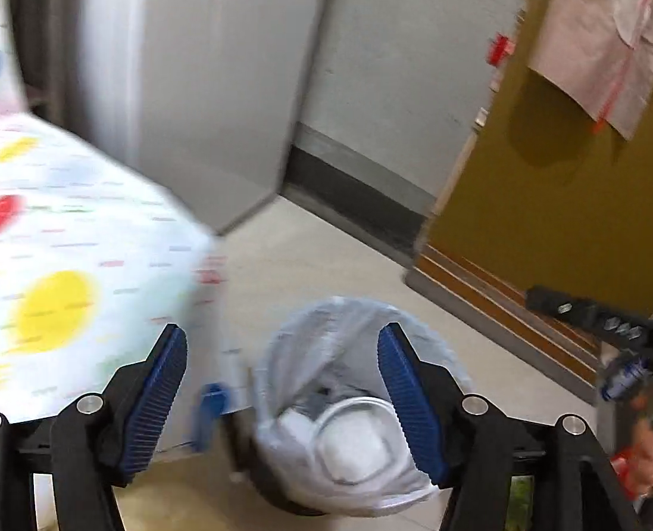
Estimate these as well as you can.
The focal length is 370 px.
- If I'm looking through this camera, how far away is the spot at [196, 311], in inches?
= 7.2
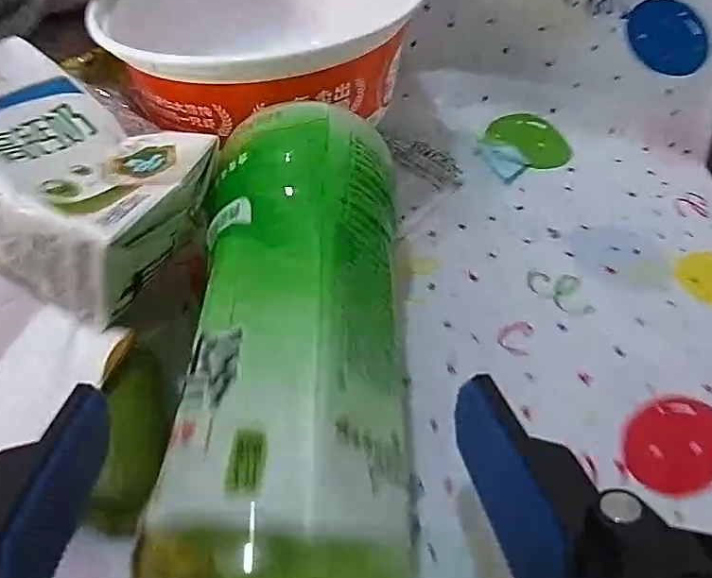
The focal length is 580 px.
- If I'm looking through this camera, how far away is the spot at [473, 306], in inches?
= 9.0
